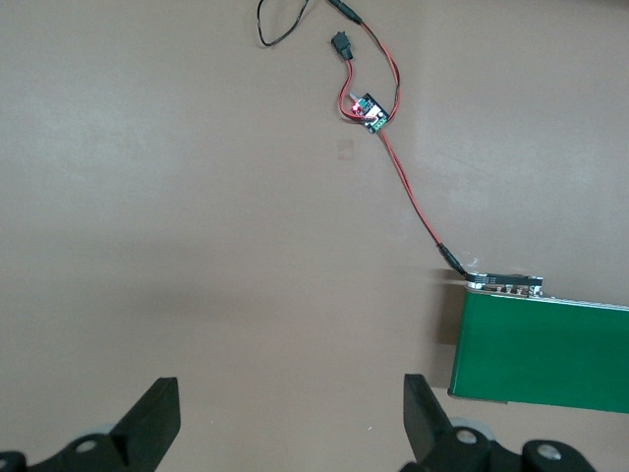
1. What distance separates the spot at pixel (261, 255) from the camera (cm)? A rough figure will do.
The spot at pixel (261, 255) sits 57 cm from the camera.
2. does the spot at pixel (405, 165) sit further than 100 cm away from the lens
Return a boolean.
False
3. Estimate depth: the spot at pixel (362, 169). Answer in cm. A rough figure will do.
The distance between the camera and the spot at pixel (362, 169) comes out to 56 cm.
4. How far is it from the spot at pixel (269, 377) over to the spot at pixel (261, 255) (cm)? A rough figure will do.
Taking depth into account, the spot at pixel (269, 377) and the spot at pixel (261, 255) are 19 cm apart.
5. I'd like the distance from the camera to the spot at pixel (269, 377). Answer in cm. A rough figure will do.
The distance between the lens and the spot at pixel (269, 377) is 60 cm.
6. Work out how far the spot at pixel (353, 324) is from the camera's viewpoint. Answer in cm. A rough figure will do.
The spot at pixel (353, 324) appears at a camera distance of 59 cm.
